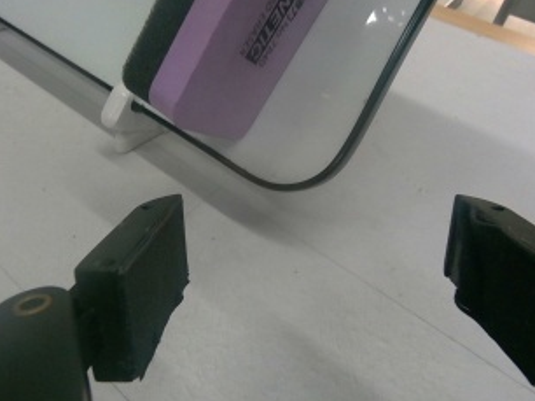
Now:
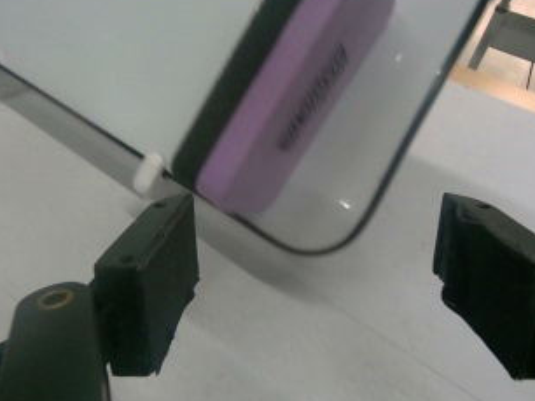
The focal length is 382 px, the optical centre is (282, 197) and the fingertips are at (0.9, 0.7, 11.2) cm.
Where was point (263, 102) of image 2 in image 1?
out of view
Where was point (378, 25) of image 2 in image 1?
out of view
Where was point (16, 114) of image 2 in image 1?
out of view
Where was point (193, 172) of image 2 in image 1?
[146, 84]
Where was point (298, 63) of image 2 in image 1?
out of view
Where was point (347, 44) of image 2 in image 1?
out of view
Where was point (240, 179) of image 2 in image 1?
[198, 90]
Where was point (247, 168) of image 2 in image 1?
[206, 78]
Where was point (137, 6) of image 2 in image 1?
out of view
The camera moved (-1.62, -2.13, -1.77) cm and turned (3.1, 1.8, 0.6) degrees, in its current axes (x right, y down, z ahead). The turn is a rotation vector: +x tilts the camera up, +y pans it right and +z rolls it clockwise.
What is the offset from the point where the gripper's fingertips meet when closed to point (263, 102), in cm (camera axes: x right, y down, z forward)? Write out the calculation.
Match in image 1: out of view, so can't triangulate
Depth by eye ≈ 13.4 cm
Right of the camera = (x − centre x) × depth ÷ focal length = (263 − 282) × 13.4 ÷ 382 = -0.7 cm
Down from the camera = (y − centre y) × depth ÷ focal length = (102 − 197) × 13.4 ÷ 382 = -3.3 cm
From the fingertips = (right, down, depth) − fingertips = (-0.7, -3.3, 13.4) − (0.9, 0.7, 11.2) = (-1.6, -4.0, 2.2) cm
Between the fingers? no
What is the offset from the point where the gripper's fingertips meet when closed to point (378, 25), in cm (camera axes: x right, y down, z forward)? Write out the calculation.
Match in image 1: out of view, so can't triangulate
Depth by eye ≈ 16.1 cm
Right of the camera = (x − centre x) × depth ÷ focal length = (378 − 282) × 16.1 ÷ 382 = 4.0 cm
Down from the camera = (y − centre y) × depth ÷ focal length = (25 − 197) × 16.1 ÷ 382 = -7.2 cm
From the fingertips = (right, down, depth) − fingertips = (4.0, -7.2, 16.1) − (0.9, 0.7, 11.2) = (3.1, -7.9, 4.9) cm
Between the fingers? no
